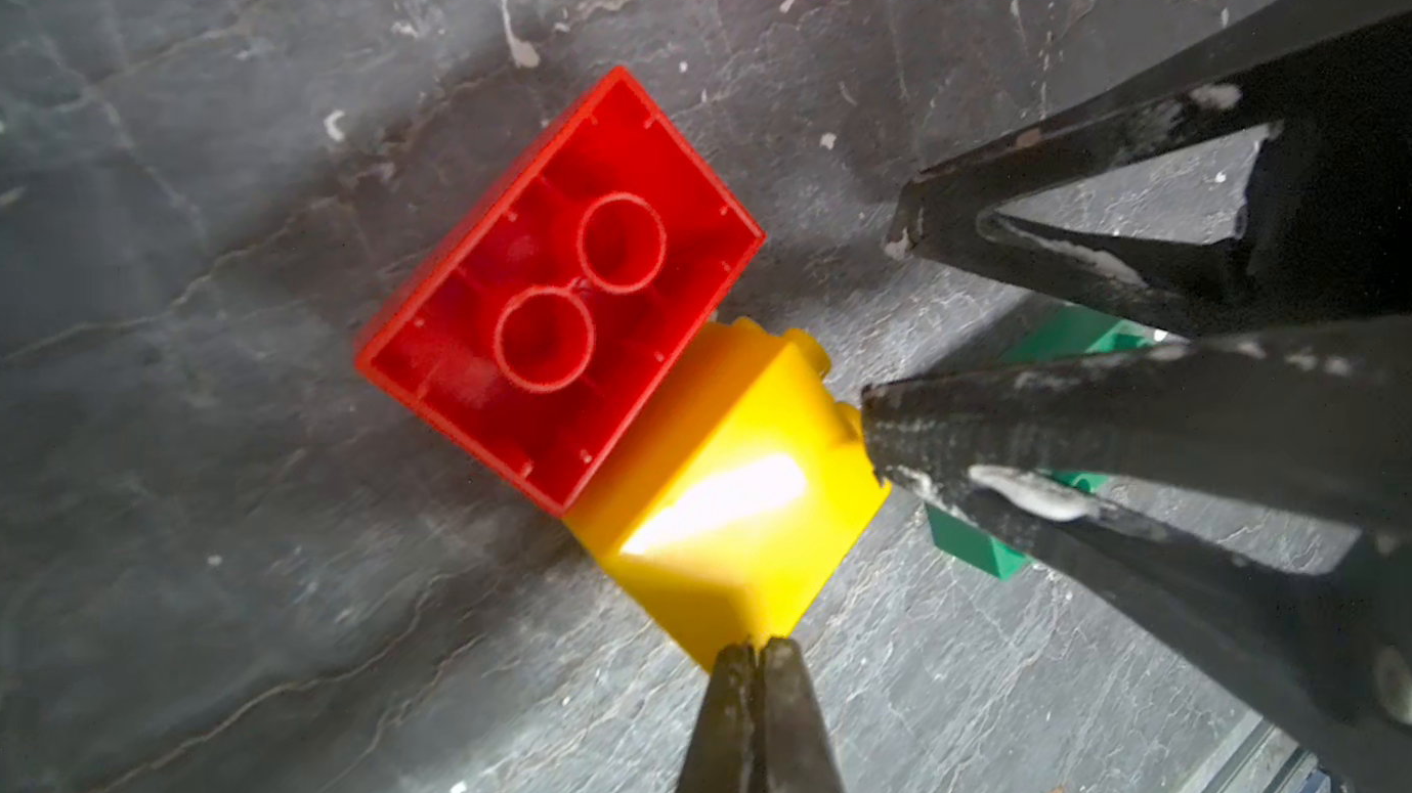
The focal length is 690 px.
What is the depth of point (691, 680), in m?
0.130
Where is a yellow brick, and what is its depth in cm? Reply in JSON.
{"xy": [735, 500], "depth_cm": 9.7}
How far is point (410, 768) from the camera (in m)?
0.105
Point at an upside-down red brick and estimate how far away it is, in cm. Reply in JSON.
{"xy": [558, 294], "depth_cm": 9.1}
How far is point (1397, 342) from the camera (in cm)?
6.5
